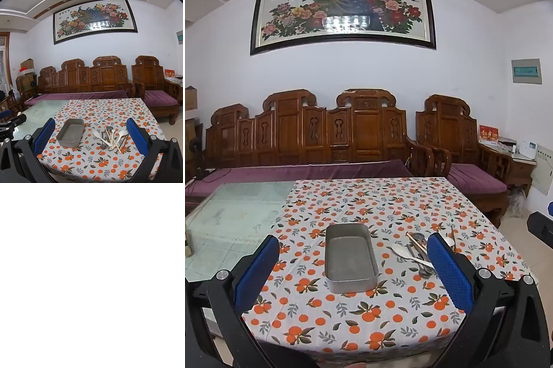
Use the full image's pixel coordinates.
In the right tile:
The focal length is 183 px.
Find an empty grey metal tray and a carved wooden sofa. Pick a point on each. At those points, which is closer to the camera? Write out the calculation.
Empty grey metal tray: pixel (351, 260), depth ≈ 47.3 cm
Carved wooden sofa: pixel (309, 137), depth ≈ 154.7 cm
Comparison: 47.3 < 154.7
Closer: empty grey metal tray
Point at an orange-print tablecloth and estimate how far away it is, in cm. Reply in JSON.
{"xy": [354, 317], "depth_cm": 31.4}
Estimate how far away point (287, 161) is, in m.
1.578
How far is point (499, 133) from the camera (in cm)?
152.2
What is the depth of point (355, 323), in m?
0.300
